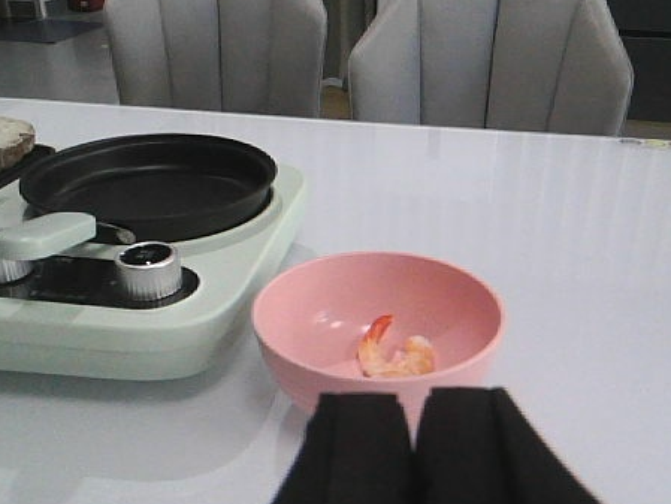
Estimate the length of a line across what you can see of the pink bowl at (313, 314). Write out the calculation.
Physical size ~ 12.1 cm
Edge pixels: (253, 316), (492, 354)
Apparent size = sqrt((492 - 253)**2 + (354 - 316)**2) = 242 px
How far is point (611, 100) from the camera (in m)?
1.183
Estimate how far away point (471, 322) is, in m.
0.414
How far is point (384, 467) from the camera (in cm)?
9.4
